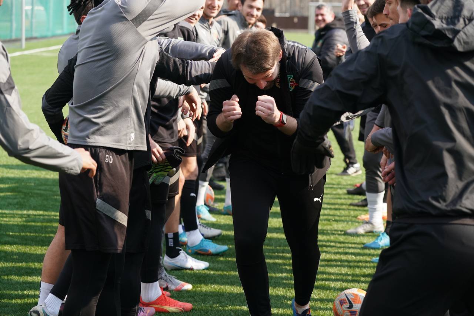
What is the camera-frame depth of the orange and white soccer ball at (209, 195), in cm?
750.0
